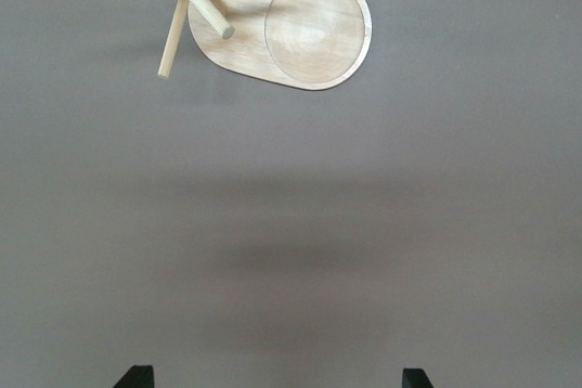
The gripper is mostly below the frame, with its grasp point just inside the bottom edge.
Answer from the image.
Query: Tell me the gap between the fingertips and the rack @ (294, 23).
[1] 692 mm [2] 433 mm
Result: 2
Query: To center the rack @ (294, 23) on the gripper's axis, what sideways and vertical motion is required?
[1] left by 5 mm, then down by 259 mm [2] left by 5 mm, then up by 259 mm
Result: 2
